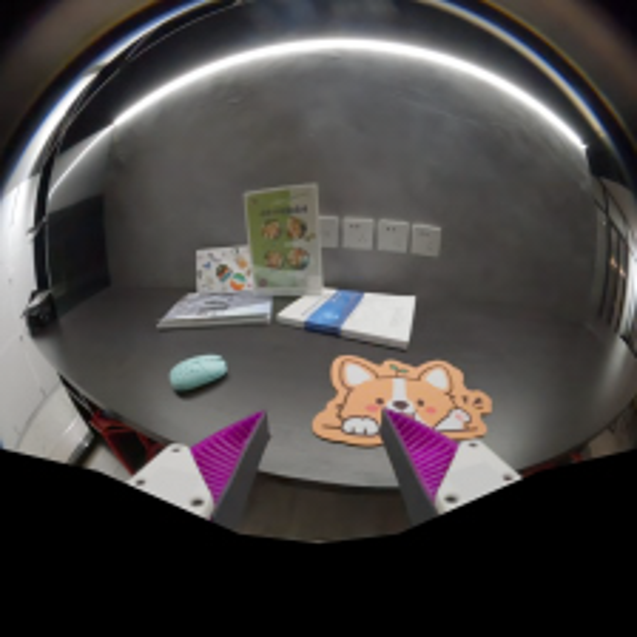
<question>Which is the more faraway one, the dark grey table located at x=285, y=371 or point x=334, y=237?</question>
<answer>Point x=334, y=237, it's more distant.</answer>
<question>I'd like the distance from the camera to the small pale teal mouse located at x=197, y=371. Roughly is fine.</question>
<answer>It's about 0.36 metres away.</answer>
<question>Depth-wise, how much farther is point x=331, y=226 than point x=135, y=382? Roughly is fine.</question>
<answer>My estimate is 0.34 metres.</answer>
<question>Depth to point x=433, y=359, please. Roughly is fine.</question>
<answer>Roughly 0.44 metres.</answer>
